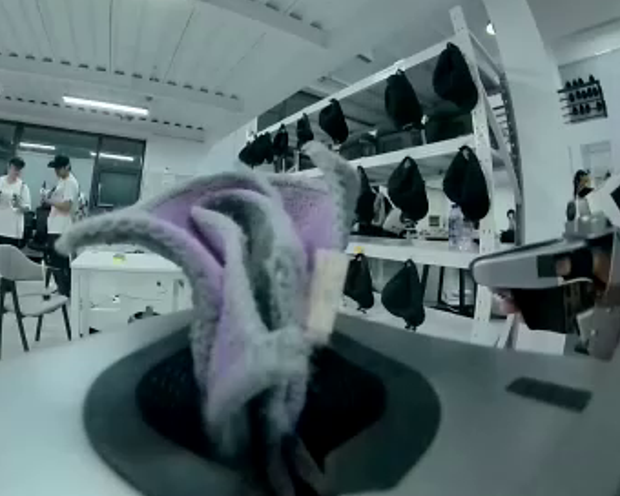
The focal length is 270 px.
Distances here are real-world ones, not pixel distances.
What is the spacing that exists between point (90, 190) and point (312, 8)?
4.835 meters

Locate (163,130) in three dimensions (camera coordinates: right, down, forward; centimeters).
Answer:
(-280.6, -218.4, 442.8)

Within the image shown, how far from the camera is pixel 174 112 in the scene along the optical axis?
391.0cm

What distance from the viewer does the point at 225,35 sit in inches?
79.77

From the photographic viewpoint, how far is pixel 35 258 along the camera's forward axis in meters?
3.049

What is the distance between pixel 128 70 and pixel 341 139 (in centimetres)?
304.2

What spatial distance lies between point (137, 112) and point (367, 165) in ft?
11.029

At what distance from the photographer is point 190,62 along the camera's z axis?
245.1cm

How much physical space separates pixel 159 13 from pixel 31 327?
3053 mm

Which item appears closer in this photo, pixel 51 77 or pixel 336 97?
pixel 336 97

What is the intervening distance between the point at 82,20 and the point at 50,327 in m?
2.917

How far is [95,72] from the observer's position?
2280 mm

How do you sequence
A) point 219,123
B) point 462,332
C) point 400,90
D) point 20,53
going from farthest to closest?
point 219,123
point 20,53
point 462,332
point 400,90

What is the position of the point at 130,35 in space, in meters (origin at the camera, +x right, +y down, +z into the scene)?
(-1.736, -2.039, 1.777)

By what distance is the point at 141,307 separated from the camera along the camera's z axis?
286.9 centimetres

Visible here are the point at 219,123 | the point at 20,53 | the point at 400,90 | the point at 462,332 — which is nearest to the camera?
the point at 400,90

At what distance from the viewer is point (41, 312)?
127.0 centimetres

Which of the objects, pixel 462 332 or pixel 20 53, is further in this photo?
pixel 20 53

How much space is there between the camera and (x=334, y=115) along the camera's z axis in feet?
4.508

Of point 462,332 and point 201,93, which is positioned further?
point 201,93

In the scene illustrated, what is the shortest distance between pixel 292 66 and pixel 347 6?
3.505 ft

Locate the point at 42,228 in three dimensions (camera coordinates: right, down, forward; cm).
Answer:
(-413.0, -2.0, 313.3)

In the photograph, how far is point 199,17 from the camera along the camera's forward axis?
1.709 metres
